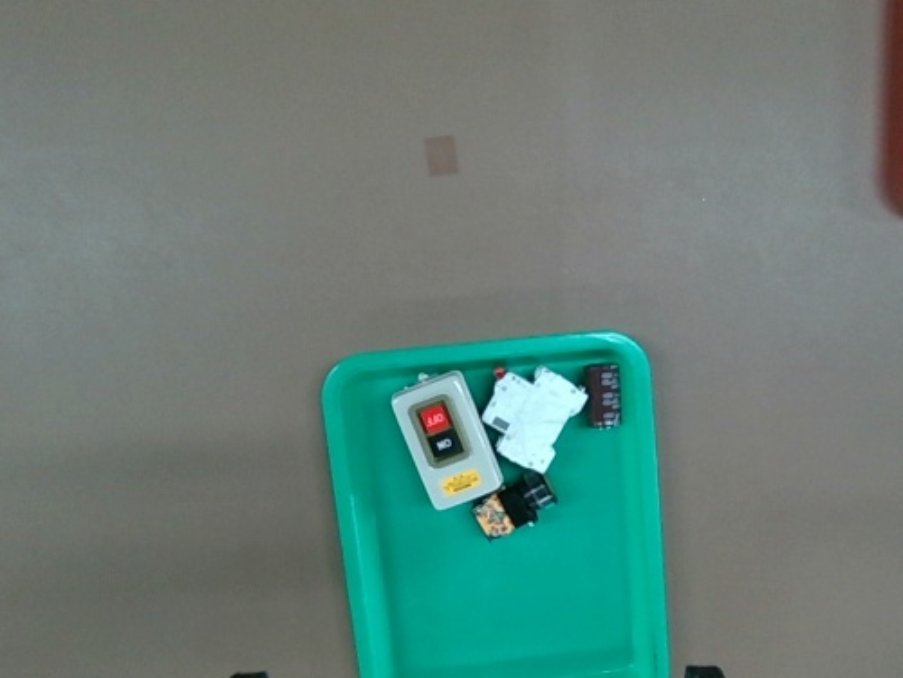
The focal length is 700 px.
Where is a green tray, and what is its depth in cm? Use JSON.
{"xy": [533, 626], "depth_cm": 62.1}
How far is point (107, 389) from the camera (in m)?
0.568
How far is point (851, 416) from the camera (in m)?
0.611
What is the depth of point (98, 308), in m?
0.557
